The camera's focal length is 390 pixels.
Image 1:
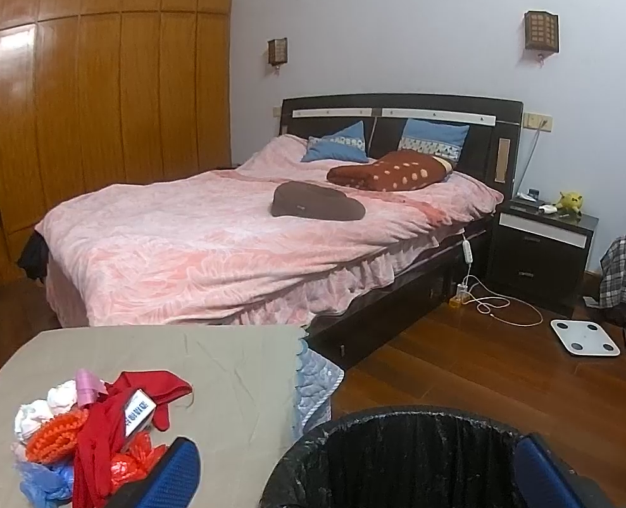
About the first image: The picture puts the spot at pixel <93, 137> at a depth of 288.5 cm.
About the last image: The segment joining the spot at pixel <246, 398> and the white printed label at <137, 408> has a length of 14.9 cm.
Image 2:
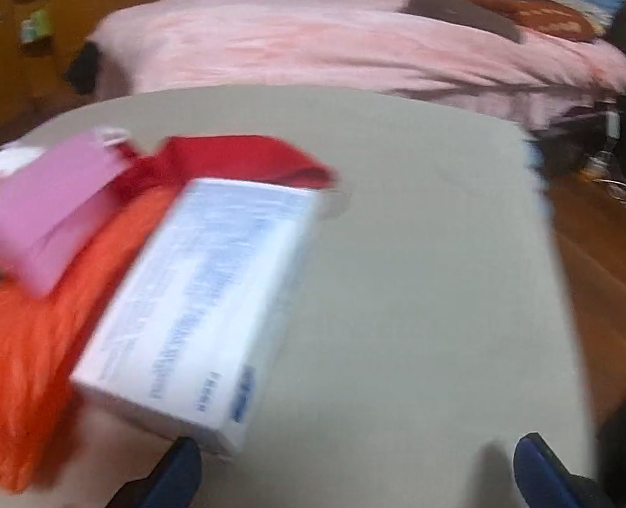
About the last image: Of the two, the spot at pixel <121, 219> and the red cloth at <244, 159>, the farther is the red cloth at <244, 159>.
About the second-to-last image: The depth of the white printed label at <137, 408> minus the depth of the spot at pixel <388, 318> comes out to -103.4 cm.
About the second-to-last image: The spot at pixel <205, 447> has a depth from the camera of 40.3 cm.
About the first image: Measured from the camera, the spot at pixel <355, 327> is 127.3 cm away.
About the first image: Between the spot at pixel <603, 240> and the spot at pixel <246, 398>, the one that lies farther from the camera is the spot at pixel <603, 240>.
